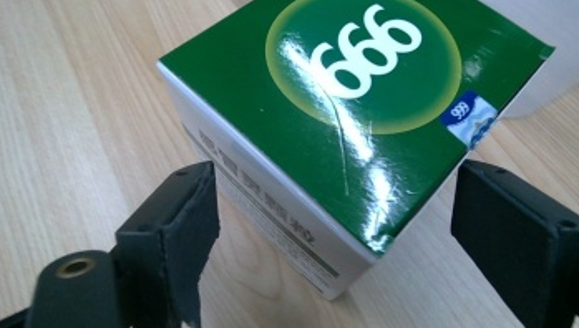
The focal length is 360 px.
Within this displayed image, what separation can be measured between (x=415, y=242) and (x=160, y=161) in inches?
4.61

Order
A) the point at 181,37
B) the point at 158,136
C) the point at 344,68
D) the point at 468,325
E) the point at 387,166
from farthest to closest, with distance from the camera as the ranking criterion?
the point at 181,37, the point at 158,136, the point at 468,325, the point at 344,68, the point at 387,166

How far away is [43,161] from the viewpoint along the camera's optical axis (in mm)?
161

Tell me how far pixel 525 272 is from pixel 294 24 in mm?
73

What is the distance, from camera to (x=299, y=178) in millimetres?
70

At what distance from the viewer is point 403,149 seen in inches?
2.90

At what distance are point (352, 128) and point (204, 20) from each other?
0.160m

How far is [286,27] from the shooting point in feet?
0.283

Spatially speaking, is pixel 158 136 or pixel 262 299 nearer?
pixel 262 299

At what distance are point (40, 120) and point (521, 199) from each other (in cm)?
19.2

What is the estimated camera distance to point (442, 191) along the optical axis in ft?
0.529

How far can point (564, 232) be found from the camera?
60 millimetres

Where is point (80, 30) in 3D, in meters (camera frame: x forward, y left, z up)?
(0.196, 0.112, 0.072)

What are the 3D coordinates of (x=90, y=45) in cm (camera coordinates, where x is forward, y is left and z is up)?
(19.2, 10.4, 6.3)

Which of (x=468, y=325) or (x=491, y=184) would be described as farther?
(x=468, y=325)

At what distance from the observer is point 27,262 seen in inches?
5.63

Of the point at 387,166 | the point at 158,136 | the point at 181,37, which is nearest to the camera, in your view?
the point at 387,166

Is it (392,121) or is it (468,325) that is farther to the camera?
(468,325)

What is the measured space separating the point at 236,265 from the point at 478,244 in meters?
0.093

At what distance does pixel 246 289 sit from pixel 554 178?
151 mm

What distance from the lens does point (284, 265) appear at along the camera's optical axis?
0.145m

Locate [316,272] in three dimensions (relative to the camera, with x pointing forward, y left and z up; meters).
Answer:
(0.120, -0.009, -0.036)

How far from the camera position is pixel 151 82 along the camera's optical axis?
0.183 m
